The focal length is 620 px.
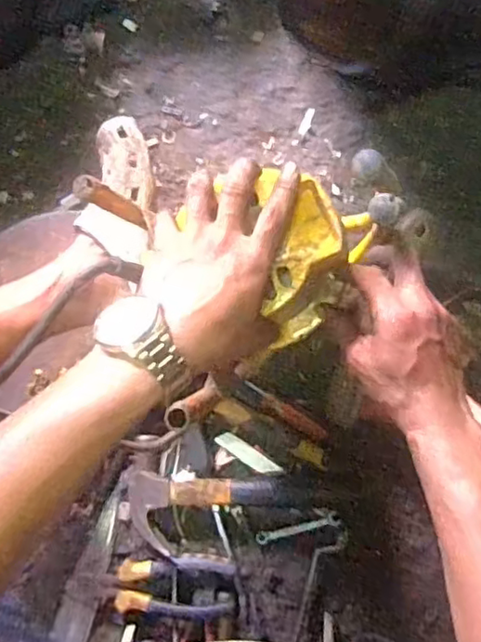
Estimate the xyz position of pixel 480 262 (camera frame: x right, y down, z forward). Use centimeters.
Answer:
(31.1, -7.7, 78.6)

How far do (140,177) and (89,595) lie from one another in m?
0.480

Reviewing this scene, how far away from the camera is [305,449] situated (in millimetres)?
755

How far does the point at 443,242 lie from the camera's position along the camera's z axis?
815 mm

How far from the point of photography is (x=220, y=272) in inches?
16.39

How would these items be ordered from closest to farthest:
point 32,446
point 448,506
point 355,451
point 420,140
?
point 32,446
point 448,506
point 355,451
point 420,140

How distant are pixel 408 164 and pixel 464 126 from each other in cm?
9.1

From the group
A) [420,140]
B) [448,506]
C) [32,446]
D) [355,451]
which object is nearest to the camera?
[32,446]

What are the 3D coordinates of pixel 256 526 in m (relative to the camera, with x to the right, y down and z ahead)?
(0.021, 0.234, 0.765)

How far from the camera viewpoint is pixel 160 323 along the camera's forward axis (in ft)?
1.270

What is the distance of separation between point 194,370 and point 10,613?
26.9 centimetres

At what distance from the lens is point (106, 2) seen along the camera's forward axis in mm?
829

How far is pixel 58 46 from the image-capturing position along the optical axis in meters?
0.822

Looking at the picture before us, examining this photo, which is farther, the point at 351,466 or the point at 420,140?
the point at 420,140

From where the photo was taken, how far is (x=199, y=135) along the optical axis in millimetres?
834

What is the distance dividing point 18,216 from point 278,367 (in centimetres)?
39.6

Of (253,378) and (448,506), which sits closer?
(448,506)

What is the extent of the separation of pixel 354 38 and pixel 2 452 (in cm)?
69.1

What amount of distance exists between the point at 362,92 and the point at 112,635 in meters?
0.737

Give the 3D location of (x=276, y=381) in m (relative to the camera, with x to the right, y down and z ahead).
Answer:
(0.043, 0.068, 0.751)

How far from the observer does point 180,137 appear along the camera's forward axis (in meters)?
0.839

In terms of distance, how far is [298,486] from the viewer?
760 mm

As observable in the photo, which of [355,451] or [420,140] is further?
[420,140]
